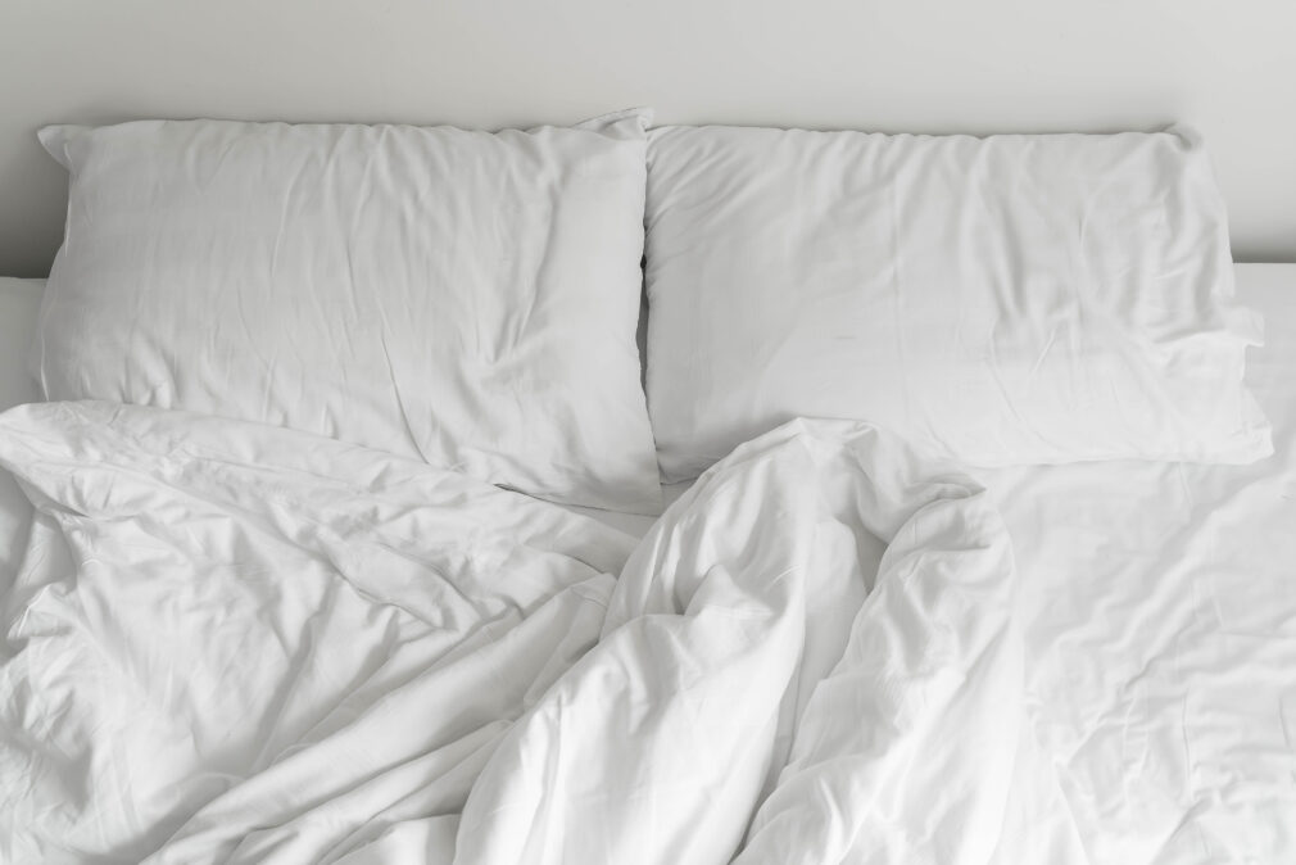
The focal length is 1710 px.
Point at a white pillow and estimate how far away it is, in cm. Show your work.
Location: (367, 288)
Opposite edges: (67, 241), (631, 330)
Span in pixels = √((631 − 67)² + (330 − 241)²) = 571 px
Physical span ≈ 67.0 cm
Depth = focal length × physical span / span in pixels = 1710 × 67.0 / 571 = 200.6 cm
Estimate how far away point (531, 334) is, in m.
1.984
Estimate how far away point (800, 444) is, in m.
1.924
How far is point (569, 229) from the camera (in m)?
2.033
